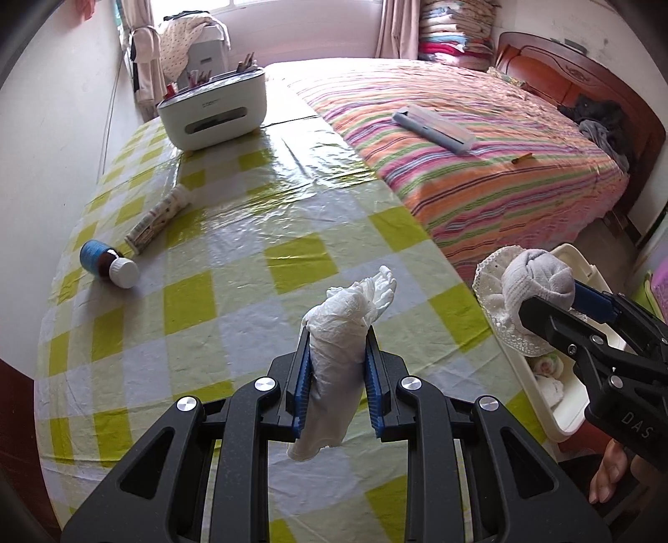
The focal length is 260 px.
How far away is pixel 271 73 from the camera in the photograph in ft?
3.025

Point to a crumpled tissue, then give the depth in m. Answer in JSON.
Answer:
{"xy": [342, 334], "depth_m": 0.096}

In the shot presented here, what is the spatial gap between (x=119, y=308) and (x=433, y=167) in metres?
0.435

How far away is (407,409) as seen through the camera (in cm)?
7.1

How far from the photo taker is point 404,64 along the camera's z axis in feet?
3.184

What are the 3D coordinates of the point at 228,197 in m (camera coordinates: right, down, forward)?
(-0.137, -0.097, 0.298)

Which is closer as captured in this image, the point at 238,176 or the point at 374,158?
the point at 238,176

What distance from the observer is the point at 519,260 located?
0.394ft

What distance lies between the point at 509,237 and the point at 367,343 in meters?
0.495

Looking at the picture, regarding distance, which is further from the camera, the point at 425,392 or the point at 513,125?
the point at 513,125

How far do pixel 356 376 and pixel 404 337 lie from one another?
10.0 cm

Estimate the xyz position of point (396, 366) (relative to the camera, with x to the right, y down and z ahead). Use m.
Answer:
(0.023, 0.035, 0.091)

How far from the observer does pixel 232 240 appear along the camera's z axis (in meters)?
0.253

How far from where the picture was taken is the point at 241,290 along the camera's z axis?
216 millimetres

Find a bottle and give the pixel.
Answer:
(110,264)

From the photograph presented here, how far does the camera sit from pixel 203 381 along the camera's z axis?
0.548ft

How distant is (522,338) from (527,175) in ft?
1.363

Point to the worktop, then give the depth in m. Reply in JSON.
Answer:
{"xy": [234, 234], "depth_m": 0.257}

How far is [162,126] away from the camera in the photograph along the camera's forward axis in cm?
55.5

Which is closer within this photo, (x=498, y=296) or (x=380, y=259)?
(x=498, y=296)
